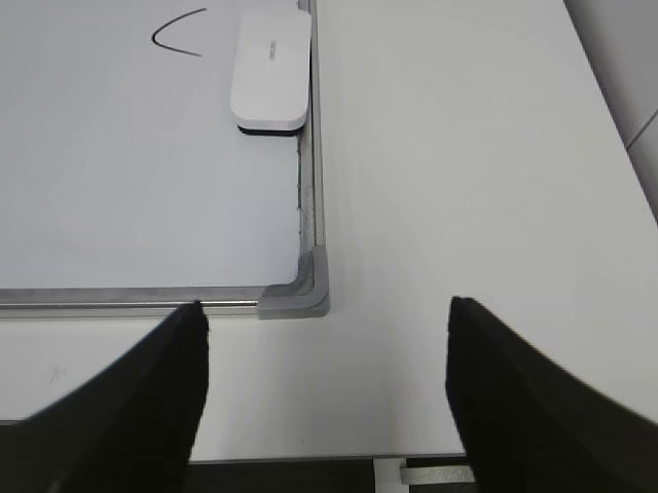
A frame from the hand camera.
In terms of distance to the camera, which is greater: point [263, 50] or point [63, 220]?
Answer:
Point [263, 50]
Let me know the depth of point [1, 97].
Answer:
0.413 m
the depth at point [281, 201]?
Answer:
0.379 m
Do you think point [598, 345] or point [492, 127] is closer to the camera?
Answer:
Point [598, 345]
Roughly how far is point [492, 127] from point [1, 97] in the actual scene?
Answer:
0.409 m
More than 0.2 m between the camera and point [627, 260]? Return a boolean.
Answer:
True
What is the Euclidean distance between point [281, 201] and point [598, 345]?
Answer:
0.240 m
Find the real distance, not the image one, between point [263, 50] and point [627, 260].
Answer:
0.342 m
